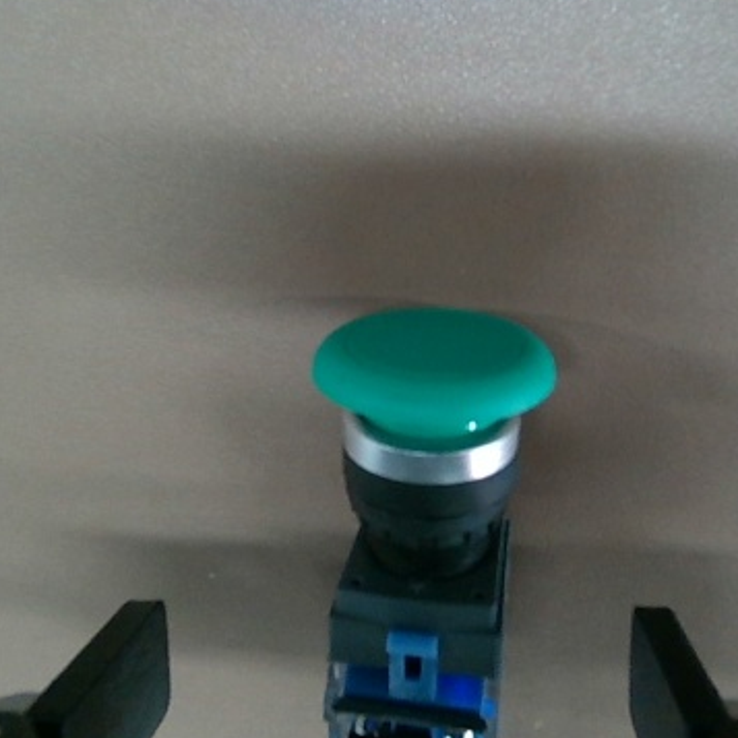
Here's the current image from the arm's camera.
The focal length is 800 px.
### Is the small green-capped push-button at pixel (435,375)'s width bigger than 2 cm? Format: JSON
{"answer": true}

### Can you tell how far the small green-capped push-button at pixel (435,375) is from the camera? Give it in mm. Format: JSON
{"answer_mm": 122}

